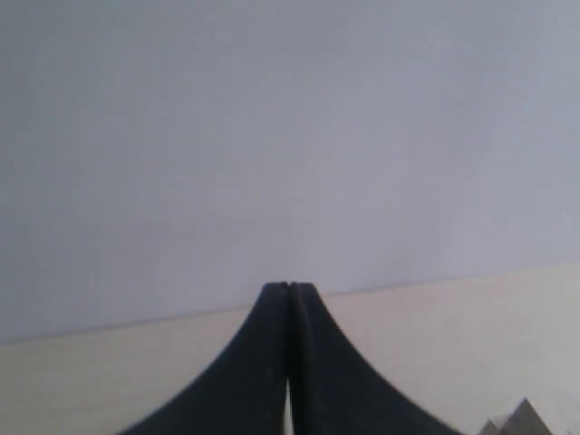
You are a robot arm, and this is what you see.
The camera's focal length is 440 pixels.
What margin of depth does the surface at (391,238) have over the surface at (105,294) in centimeters?
Answer:
approx. 10.4 cm
Which object, the surface at (80,111) or the surface at (460,364), has more distance to the camera?
Answer:
the surface at (460,364)
The surface at (190,310) vs the surface at (43,192): how much deeper into the scene is the first in centimeters?
Answer:
approx. 15.9 cm
For this image, determine the depth of the surface at (444,155). In centimeters, please.
Answer:
approx. 57.0 cm
What's the spatial distance between the surface at (391,238) and the surface at (105,294) in centimeters?
Answer:
approx. 38.0 cm
